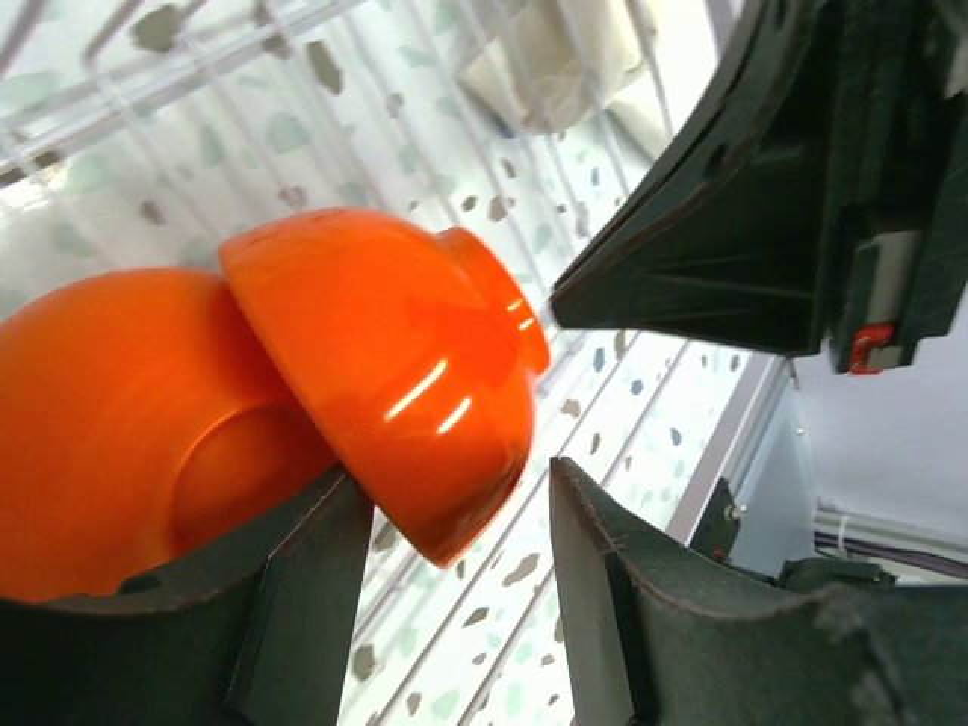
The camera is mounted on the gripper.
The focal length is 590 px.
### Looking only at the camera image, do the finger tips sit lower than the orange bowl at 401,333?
yep

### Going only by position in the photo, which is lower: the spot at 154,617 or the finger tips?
the spot at 154,617

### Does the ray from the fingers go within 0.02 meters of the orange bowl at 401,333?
nope

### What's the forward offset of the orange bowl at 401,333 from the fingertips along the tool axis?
1.0 centimeters

